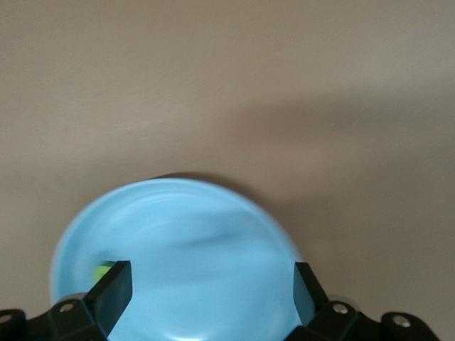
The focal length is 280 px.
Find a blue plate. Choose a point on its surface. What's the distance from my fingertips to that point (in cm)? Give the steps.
Where the fingertips would meet: at (212, 277), depth ≈ 16.4 cm
Blue plate: at (212, 258), depth ≈ 23.1 cm
Ahead = object depth − fingertip depth = 23.1 − 16.4 = 6.7 cm
Right of the fingertips ≈ -0.4 cm
Down from the fingertips ≈ 0.9 cm
Straight-line distance = √(ahead² + right² + down²) = √(6.7² + (-0.4)² + 0.9²) = 6.8 cm
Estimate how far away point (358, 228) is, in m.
0.224
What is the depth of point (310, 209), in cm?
22.3
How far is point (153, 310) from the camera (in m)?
0.243
